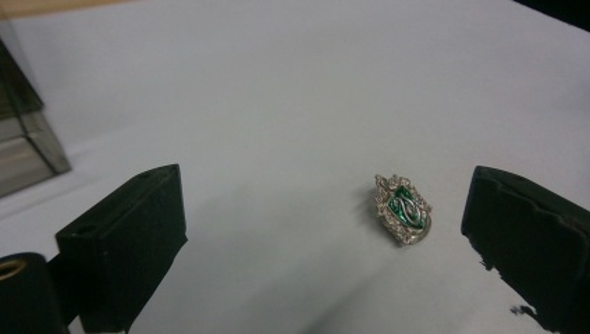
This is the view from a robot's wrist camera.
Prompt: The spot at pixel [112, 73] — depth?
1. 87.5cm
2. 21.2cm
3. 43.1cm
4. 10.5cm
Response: 2. 21.2cm

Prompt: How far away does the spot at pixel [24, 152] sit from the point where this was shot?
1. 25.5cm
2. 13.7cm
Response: 2. 13.7cm

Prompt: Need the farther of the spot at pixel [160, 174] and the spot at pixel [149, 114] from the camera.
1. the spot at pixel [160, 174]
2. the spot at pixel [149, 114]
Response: 2. the spot at pixel [149, 114]

